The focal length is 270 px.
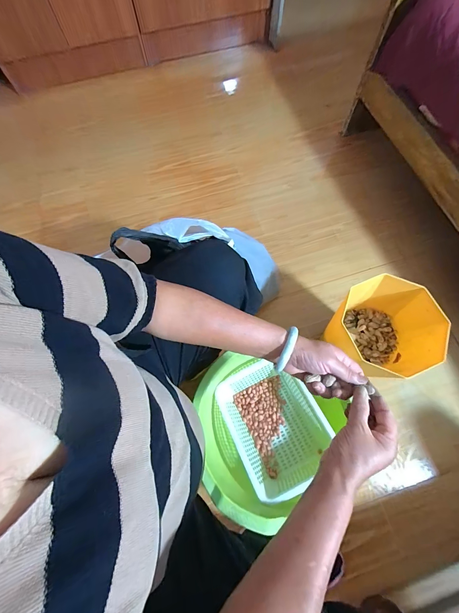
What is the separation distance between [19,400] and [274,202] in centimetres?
98.3

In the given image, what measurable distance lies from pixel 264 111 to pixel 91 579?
146.5 centimetres

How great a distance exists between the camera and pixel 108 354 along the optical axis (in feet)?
0.907

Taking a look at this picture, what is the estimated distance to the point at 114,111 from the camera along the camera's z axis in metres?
1.291

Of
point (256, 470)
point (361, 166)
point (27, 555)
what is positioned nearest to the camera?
point (27, 555)

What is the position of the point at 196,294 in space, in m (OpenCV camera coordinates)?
(-0.049, -0.017, 0.400)

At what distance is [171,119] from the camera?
3.897 feet

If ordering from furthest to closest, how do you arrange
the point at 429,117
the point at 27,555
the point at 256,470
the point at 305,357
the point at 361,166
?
the point at 361,166, the point at 429,117, the point at 256,470, the point at 305,357, the point at 27,555

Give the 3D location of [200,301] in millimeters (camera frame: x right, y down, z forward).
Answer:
(-42, -7, 395)

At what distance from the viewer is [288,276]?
909 mm

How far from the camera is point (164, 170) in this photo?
1084mm

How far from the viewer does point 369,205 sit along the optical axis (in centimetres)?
105.8

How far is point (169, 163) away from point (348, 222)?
0.730 m

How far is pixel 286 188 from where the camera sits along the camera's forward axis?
3.356ft

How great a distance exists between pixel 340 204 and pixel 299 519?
100.2cm

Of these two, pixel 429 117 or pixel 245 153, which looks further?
pixel 245 153

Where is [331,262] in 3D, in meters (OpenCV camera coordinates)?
(0.343, -0.148, 0.920)

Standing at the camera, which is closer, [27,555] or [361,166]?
[27,555]

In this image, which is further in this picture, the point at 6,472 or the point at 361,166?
the point at 361,166

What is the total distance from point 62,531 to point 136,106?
5.172ft

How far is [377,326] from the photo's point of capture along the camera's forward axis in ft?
2.322

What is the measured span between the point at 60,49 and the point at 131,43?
0.311 meters

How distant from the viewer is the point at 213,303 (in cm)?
39.9
